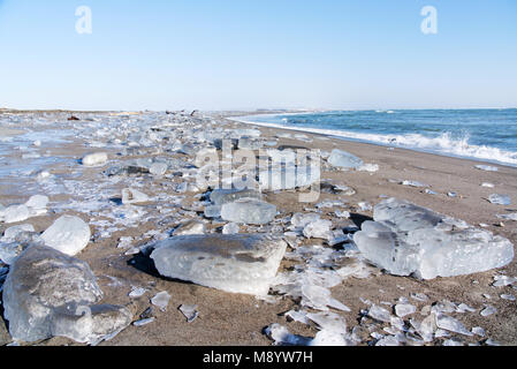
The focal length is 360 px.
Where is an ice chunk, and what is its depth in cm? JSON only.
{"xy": [428, 242], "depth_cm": 147.8}
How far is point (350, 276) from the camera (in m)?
1.422
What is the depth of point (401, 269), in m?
1.432
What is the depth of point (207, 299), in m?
1.261
